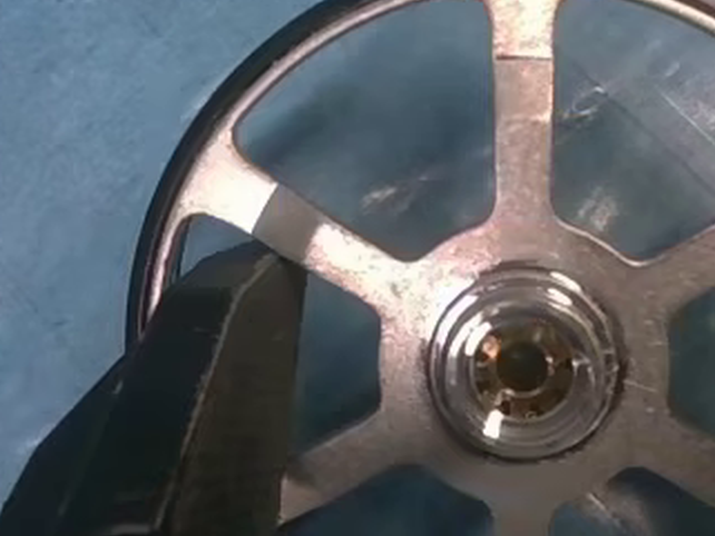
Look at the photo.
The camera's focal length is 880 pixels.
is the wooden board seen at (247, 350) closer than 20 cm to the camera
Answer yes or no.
Can't see any wooden board

